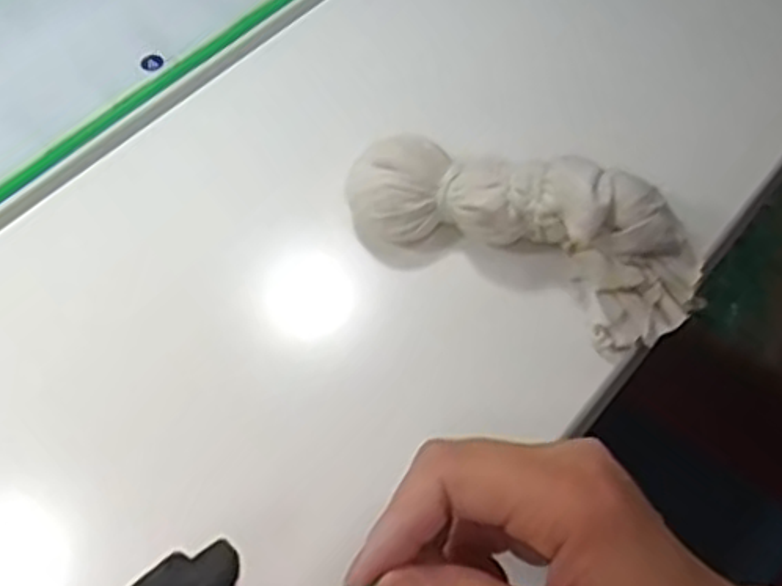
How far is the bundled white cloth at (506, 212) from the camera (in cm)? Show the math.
Endpoints: (360, 155), (696, 309)
Real size ≈ 16.2 cm
Apparent size = √((696 - 360)² + (309 - 155)²) = 370 px
Focal length ≈ 910 px
Depth = focal length · real size / apparent size = 910 · 16.2 / 370 = 39.8 cm
